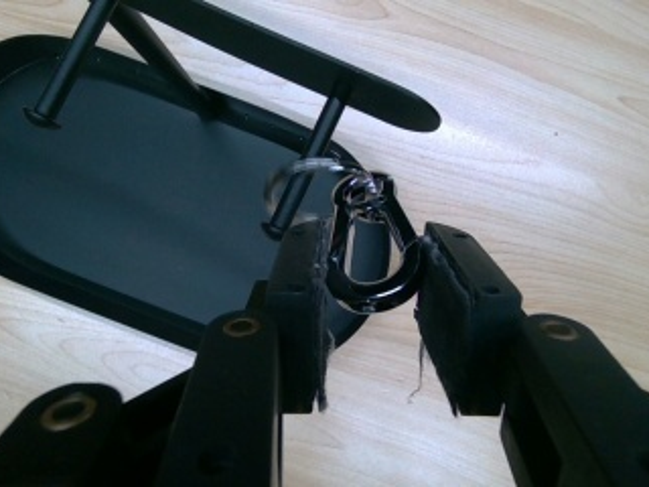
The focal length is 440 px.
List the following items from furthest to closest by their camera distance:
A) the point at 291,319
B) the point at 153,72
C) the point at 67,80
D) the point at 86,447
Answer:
1. the point at 153,72
2. the point at 67,80
3. the point at 291,319
4. the point at 86,447

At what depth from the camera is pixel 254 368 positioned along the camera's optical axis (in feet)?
0.207

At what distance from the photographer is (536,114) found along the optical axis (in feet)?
0.989

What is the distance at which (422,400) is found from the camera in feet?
0.989

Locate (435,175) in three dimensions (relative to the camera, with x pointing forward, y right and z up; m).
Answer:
(0.302, 0.076, 0.047)

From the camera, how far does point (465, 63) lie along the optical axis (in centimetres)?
30.2

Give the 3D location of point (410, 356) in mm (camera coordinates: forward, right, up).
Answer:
(302, 60, -78)

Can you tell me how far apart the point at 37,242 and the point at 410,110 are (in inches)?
11.47

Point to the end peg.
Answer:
(315, 143)

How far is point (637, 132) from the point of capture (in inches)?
11.83

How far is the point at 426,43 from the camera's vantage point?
30.2 centimetres

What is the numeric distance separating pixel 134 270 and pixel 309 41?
0.197 m

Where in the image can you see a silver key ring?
[297, 167]

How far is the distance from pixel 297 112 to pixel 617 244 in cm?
24.1

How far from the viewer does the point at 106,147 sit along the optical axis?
0.992 feet

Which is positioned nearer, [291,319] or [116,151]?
[291,319]

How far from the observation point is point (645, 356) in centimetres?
30.0

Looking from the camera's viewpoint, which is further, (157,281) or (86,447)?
(157,281)

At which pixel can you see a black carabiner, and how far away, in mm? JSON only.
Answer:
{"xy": [370, 266], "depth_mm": 294}

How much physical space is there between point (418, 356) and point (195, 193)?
0.188 metres
